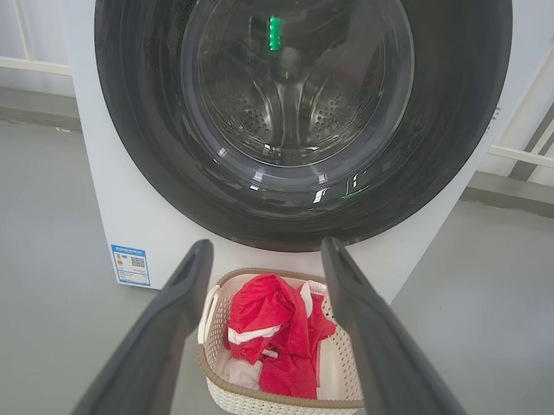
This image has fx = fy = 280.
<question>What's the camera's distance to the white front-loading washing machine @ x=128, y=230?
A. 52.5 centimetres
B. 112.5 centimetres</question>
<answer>A. 52.5 centimetres</answer>
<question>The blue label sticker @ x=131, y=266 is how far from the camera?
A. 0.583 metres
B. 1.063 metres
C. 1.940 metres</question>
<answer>A. 0.583 metres</answer>
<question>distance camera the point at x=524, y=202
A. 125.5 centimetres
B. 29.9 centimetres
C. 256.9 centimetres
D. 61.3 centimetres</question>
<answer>A. 125.5 centimetres</answer>
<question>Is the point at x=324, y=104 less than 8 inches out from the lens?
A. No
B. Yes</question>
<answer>A. No</answer>
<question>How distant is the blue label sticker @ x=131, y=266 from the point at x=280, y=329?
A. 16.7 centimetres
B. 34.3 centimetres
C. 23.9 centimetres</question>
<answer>B. 34.3 centimetres</answer>
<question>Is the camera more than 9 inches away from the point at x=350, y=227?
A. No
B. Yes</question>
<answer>B. Yes</answer>
